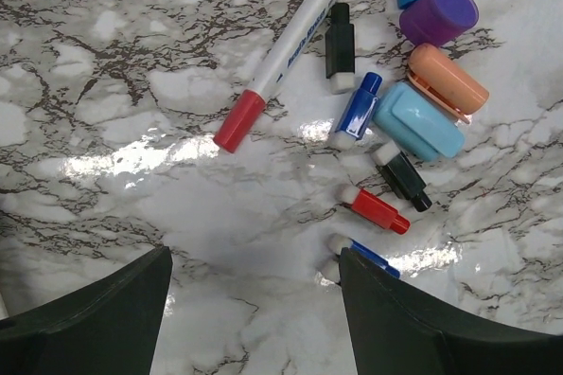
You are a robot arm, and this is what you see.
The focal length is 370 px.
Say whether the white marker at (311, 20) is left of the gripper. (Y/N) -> N
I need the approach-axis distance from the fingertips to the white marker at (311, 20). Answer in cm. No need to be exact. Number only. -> 10
